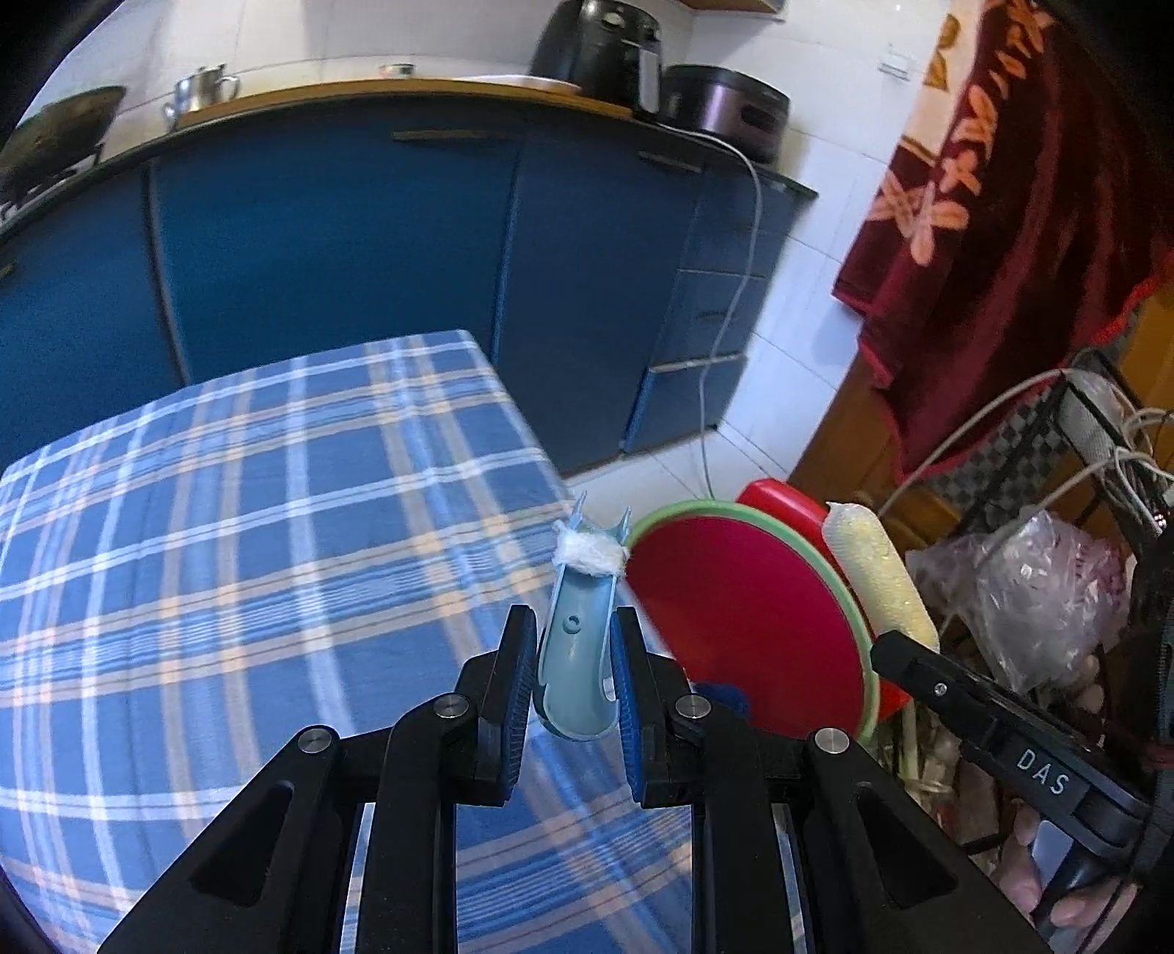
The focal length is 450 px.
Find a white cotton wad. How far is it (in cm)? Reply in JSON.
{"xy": [588, 551], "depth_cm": 13.1}
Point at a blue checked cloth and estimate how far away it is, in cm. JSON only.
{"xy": [250, 558], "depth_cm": 19.5}
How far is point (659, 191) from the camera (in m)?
0.631
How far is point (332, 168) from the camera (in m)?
0.347
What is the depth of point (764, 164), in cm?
76.1
